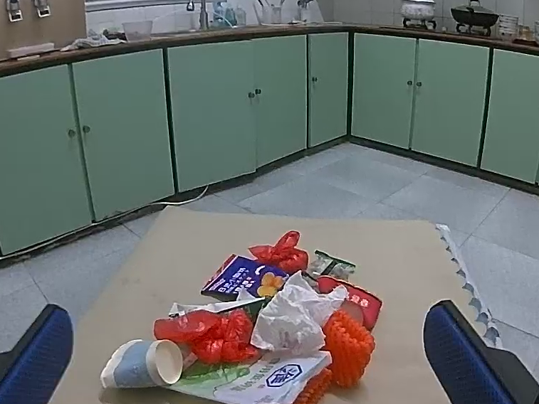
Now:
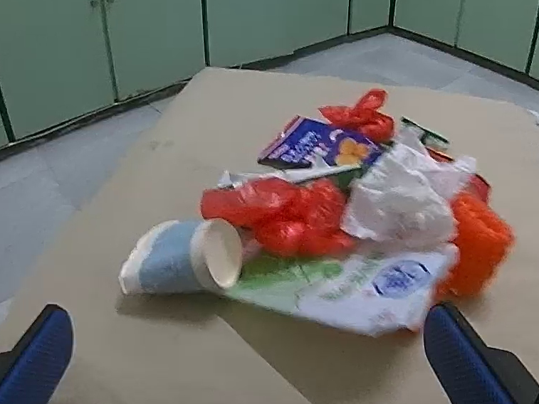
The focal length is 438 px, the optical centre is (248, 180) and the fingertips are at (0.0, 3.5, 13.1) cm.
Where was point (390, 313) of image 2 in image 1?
[269, 397]
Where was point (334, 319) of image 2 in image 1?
[234, 401]
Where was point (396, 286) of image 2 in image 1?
[279, 380]
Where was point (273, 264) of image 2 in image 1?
[205, 369]
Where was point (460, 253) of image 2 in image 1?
[332, 357]
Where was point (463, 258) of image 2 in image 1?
[335, 360]
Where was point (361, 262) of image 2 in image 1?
[263, 366]
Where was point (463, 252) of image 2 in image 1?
[334, 356]
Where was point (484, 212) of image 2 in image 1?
[352, 327]
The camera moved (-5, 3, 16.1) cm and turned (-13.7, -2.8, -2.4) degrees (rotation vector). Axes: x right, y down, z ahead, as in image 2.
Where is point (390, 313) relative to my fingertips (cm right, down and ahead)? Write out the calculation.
Match in image 1: (269, 397)
Lens distortion: too large to triangulate
Estimated depth ≈ 23.5 cm
Right of the camera ≈ 8.2 cm
Down from the camera ≈ 7.7 cm
From the fingertips = (right, down, depth) − fingertips = (8.2, 7.7, 23.5) − (0.0, 3.5, 13.1) = (8.2, 4.2, 10.4) cm
Would closing now pinch that exact spot? no
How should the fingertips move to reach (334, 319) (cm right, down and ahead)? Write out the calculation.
Match in image 1: (234, 401)
Lens distortion: too large to triangulate
Estimated depth ≈ 24.0 cm
Right of the camera ≈ 4.9 cm
Down from the camera ≈ 8.0 cm
From the fingertips = (right, down, depth) − fingertips = (4.9, 8.0, 24.0) − (0.0, 3.5, 13.1) = (4.9, 4.5, 10.9) cm
Would closing now pinch that exact spot? no
